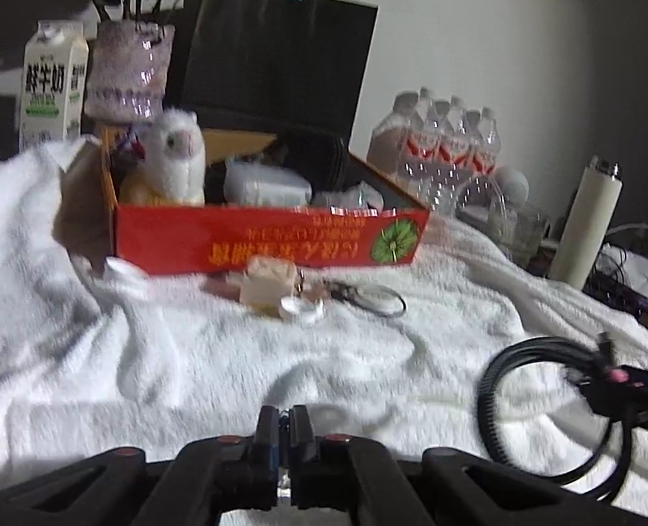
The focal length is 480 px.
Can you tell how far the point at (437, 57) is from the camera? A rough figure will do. Approx. 754 millimeters
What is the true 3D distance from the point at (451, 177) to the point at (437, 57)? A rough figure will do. Approx. 211 millimeters
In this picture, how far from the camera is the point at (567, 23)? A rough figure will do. Approx. 758 millimeters
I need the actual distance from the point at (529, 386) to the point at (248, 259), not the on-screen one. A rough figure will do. Approx. 265 millimeters
